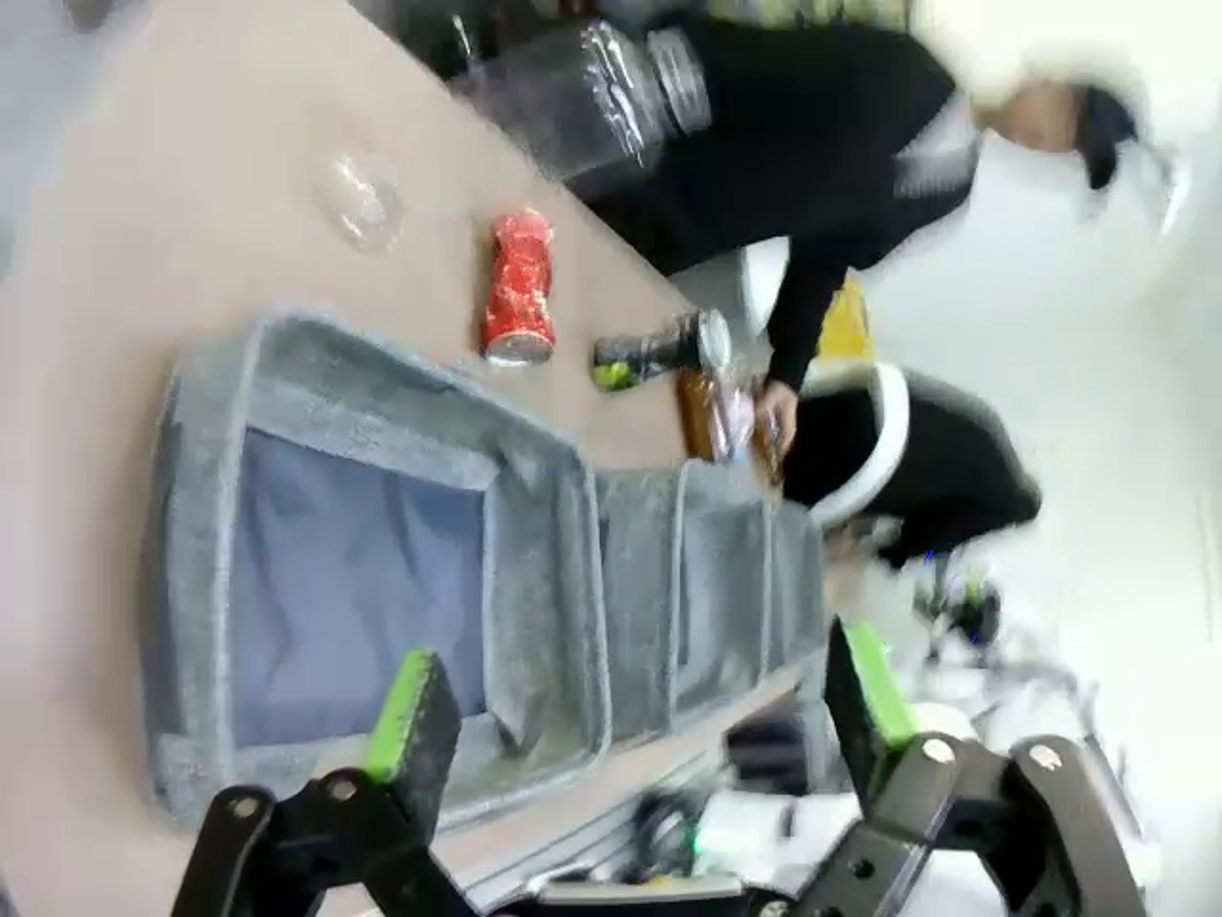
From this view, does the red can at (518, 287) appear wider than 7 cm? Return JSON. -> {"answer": false}
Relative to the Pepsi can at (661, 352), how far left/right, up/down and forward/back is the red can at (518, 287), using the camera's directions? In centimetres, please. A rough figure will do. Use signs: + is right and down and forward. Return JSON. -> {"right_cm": -12, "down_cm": -3, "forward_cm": -13}
